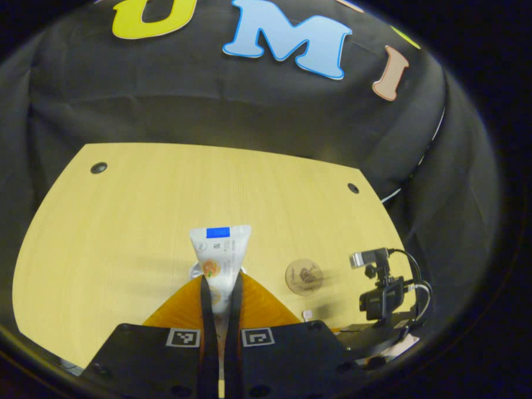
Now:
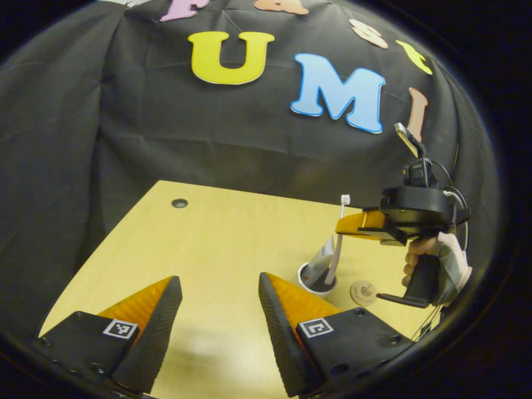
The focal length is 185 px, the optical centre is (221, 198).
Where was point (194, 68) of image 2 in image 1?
[115, 30]
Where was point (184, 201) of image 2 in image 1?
[104, 164]
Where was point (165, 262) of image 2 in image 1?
[78, 241]
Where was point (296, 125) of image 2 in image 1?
[230, 68]
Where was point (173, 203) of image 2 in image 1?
[93, 169]
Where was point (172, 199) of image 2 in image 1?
[92, 164]
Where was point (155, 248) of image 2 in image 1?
[72, 224]
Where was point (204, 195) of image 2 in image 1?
[126, 154]
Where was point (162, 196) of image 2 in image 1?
[84, 162]
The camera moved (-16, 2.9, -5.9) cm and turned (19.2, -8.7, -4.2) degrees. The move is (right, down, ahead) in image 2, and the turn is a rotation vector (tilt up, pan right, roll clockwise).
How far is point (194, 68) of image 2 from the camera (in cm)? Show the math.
Match in image 1: (115, 30)
Lens distortion: too large to triangulate
Depth ≈ 60.2 cm
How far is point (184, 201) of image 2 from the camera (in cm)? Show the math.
Match in image 1: (104, 164)
Lens distortion: too large to triangulate
Depth ≈ 61.9 cm
